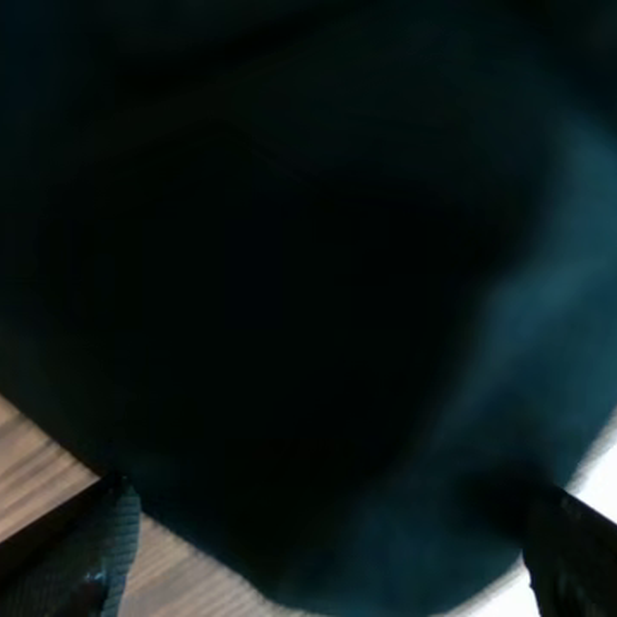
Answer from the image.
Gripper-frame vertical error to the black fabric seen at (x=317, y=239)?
up by 0.029 m
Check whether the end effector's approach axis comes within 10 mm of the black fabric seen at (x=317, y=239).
no
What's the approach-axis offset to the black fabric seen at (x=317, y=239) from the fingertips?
0.055 m
